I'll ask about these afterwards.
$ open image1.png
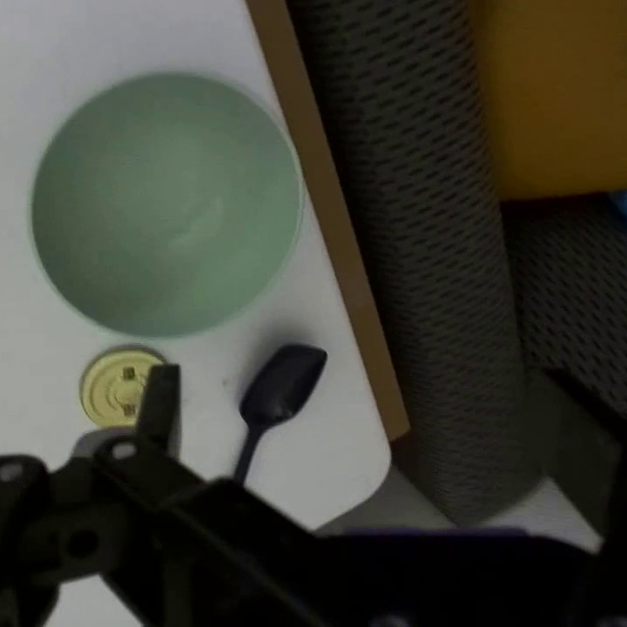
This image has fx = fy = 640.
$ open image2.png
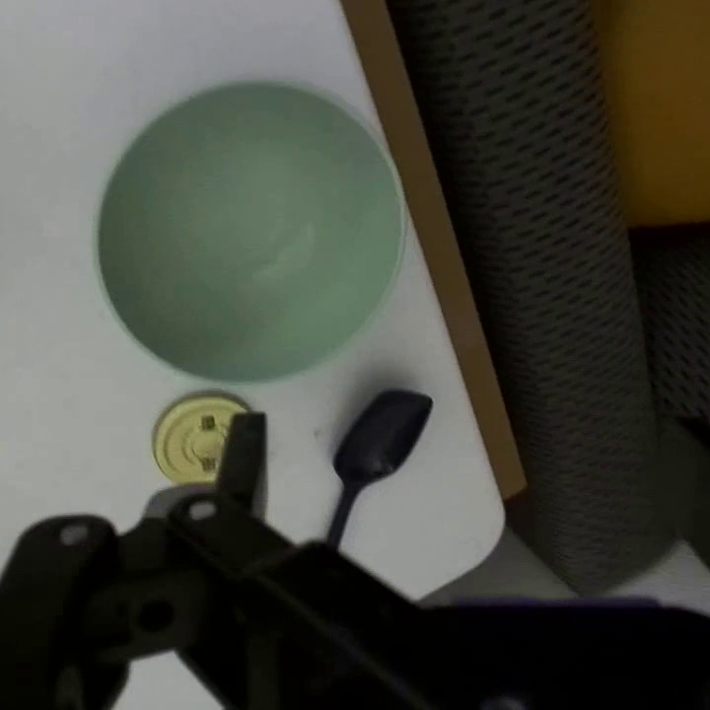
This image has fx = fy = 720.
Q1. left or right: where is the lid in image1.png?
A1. left

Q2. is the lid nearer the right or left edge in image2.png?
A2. left

